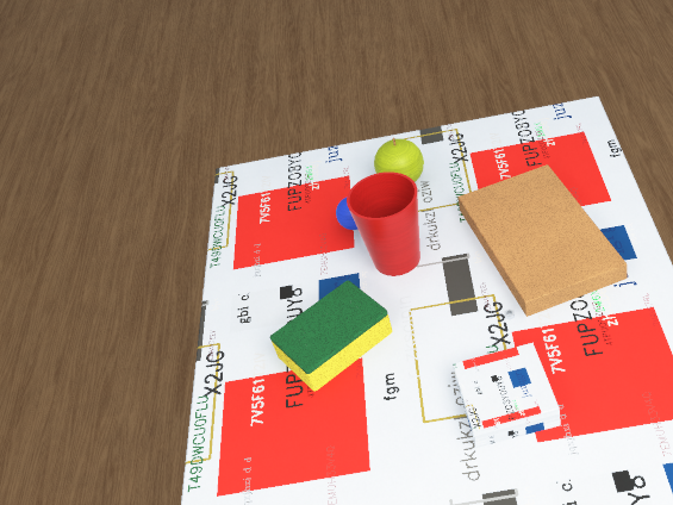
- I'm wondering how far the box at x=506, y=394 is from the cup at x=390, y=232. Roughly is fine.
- 0.2 m
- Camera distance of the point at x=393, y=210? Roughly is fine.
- 1.0 m
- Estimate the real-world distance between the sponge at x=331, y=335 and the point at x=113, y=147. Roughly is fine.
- 1.9 m
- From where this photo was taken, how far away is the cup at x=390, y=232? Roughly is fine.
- 0.9 m
